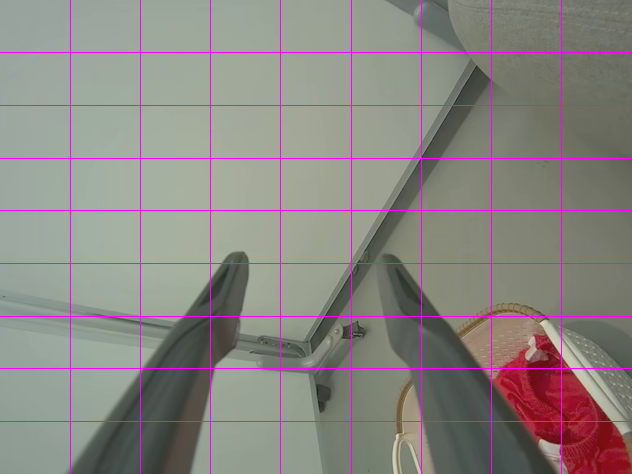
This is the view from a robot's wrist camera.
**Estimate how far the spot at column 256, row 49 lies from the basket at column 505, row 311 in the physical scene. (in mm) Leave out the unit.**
600

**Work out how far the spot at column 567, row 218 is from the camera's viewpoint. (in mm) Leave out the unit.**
495

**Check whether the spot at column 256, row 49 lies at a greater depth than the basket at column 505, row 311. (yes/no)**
yes

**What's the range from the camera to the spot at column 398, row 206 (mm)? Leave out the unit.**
920

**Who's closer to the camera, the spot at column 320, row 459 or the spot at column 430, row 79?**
spot at column 430, row 79

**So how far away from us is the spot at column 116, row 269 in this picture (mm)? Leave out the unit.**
827

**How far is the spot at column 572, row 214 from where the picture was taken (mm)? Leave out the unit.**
490

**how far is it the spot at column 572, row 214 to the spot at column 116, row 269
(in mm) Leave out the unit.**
980

